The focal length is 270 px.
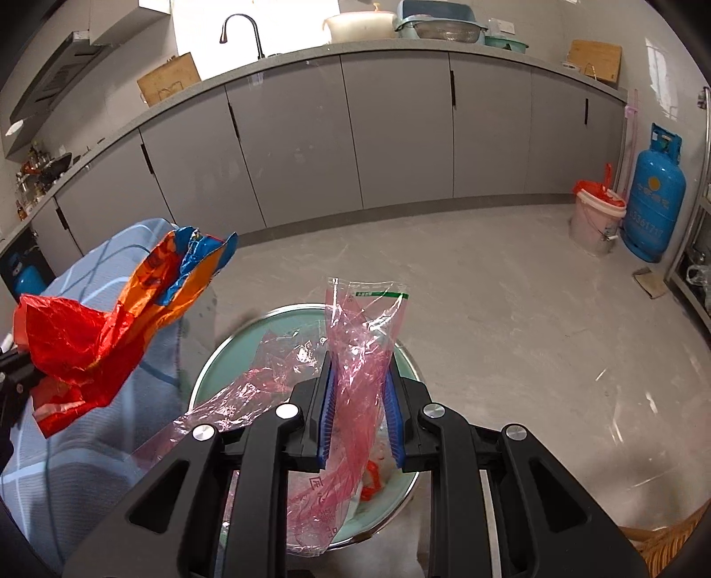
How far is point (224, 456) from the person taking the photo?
0.061 m

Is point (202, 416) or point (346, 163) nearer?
point (202, 416)

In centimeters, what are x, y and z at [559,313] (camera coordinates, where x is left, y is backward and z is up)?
(-64.7, -69.4, -6.8)

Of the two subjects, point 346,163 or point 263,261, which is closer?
point 346,163

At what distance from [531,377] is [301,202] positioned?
3.356ft

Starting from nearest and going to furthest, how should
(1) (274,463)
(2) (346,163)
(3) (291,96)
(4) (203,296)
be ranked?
(1) (274,463) < (4) (203,296) < (3) (291,96) < (2) (346,163)

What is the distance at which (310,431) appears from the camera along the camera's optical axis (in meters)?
0.073

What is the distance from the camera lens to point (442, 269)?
2.998 ft

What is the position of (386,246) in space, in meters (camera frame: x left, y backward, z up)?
(-0.117, -1.044, 0.178)

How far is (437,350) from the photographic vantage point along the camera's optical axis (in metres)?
0.694

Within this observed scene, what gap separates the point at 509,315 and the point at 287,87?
1.059 meters

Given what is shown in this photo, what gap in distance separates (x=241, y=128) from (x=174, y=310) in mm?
972

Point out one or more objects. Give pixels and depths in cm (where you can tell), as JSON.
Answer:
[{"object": "red liner", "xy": [590, 189]}, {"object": "blue gas cylinder", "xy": [653, 200]}, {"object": "pale green basin", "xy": [222, 356], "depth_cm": 24.5}, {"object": "clear pink plastic bag", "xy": [356, 356]}]

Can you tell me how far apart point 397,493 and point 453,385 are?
514mm

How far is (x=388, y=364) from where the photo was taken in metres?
0.102

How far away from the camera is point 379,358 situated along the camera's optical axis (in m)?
0.102

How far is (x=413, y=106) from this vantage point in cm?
83.6

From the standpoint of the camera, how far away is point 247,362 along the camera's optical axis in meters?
0.267
